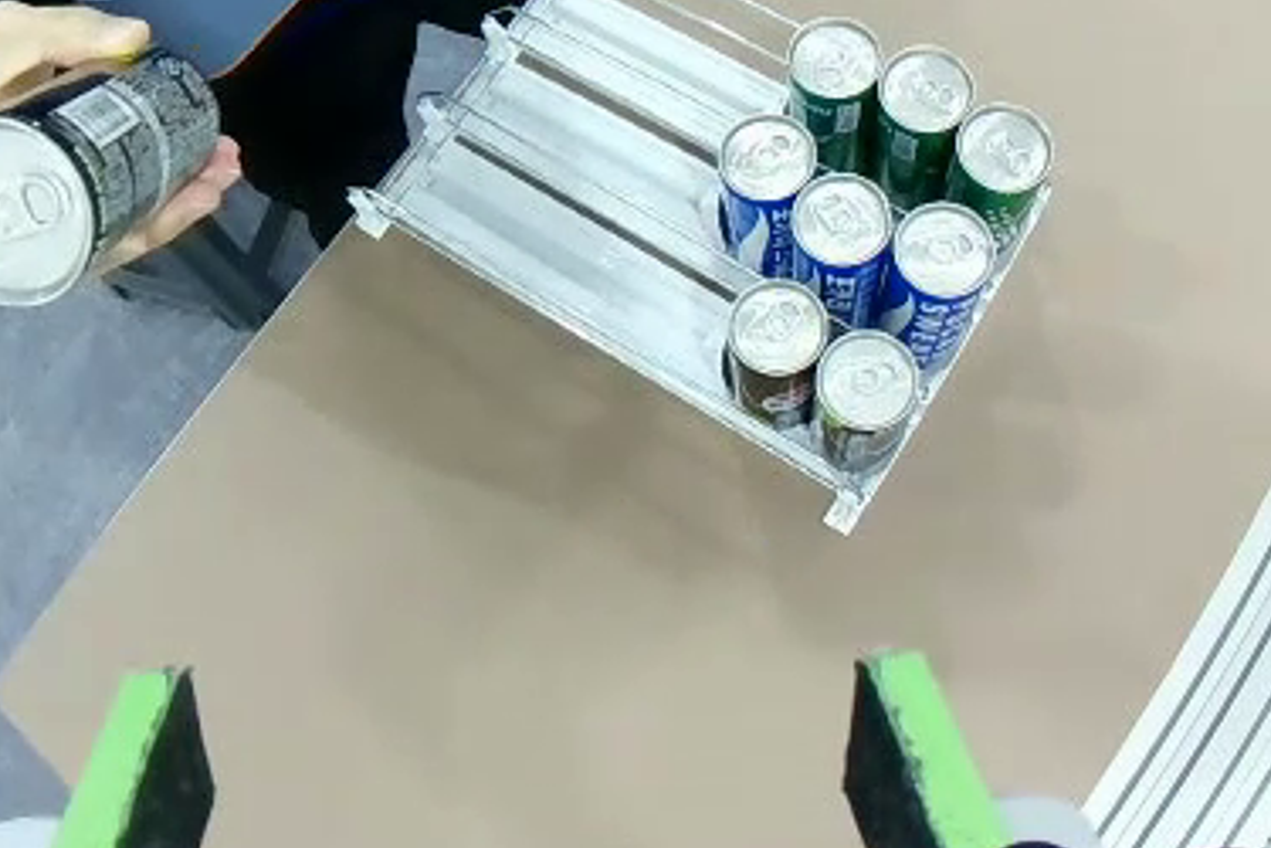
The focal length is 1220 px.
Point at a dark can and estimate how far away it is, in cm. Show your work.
Pixel: (777, 320)
Opposite edges: (728, 342), (817, 360)
Apparent span = sqrt((817 - 728)**2 + (360 - 342)**2) = 91 px
Actual span ~ 4.7 cm
Depth = focal length * actual span / apparent span = 1220 * 4.7 / 91 = 63.0 cm
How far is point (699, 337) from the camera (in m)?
0.743
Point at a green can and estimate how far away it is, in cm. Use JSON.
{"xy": [1004, 144], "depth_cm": 60.1}
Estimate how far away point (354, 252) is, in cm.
81.3
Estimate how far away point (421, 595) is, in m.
0.727
